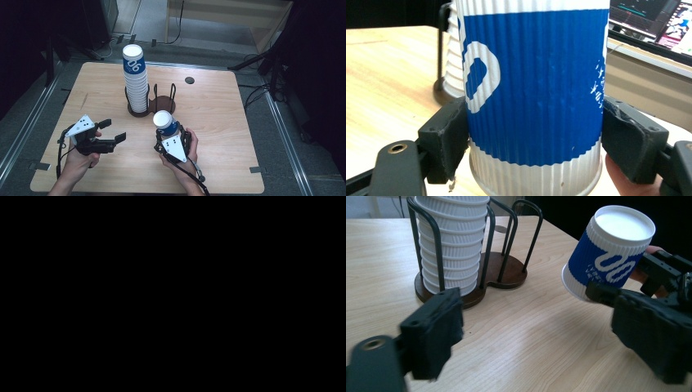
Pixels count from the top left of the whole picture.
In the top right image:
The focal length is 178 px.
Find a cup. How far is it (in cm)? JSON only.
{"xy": [533, 94], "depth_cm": 5.9}
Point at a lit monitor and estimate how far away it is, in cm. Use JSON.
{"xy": [656, 21], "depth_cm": 147.1}
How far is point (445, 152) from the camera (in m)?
0.066
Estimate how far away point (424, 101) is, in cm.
25.0
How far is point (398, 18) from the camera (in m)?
1.096
